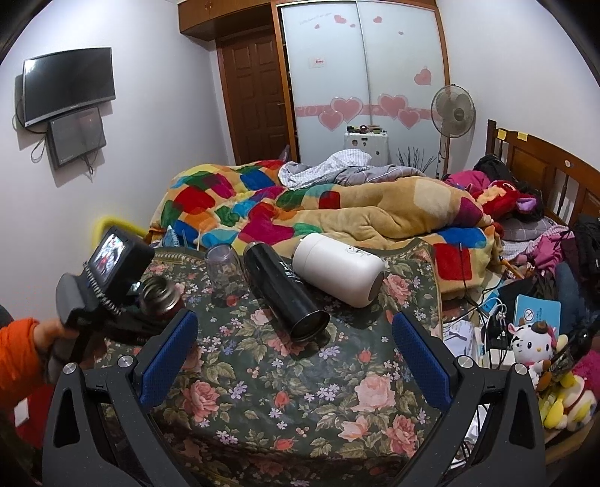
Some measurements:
If you measured straight from the patchwork quilt at pixel (263, 210) to the white flask at pixel (338, 274) with a ruler, what would you get?
a. 81.8 centimeters
b. 34.8 centimeters
c. 53.4 centimeters
c. 53.4 centimeters
What distance separates the black flask at pixel (283, 290) from the camera?
a. 32.2 centimeters
b. 16.5 centimeters
a. 32.2 centimeters
Depth-wise, the patchwork quilt at pixel (263, 210) or the floral table at pixel (300, 375): which comes first?
a. the patchwork quilt
b. the floral table
b. the floral table
How much distance lies between the black flask at pixel (283, 290) and pixel (298, 346), point to point?
a. 8.5 centimeters
b. 4.0 centimeters
a. 8.5 centimeters
State how much farther from the camera pixel (252, 181) is than the white flask at pixel (338, 274).
a. 325.1 centimeters
b. 122.5 centimeters
c. 199.6 centimeters
d. 75.2 centimeters
d. 75.2 centimeters
How far would I have to move to get from pixel (396, 201) to the floral table at pixel (300, 375) in a straight line?
a. 13.1 centimeters
b. 6.3 centimeters
c. 27.4 centimeters
d. 57.1 centimeters
d. 57.1 centimeters
Which has the larger distance to the camera, pixel (298, 346) or pixel (485, 275)?
a. pixel (485, 275)
b. pixel (298, 346)
a. pixel (485, 275)
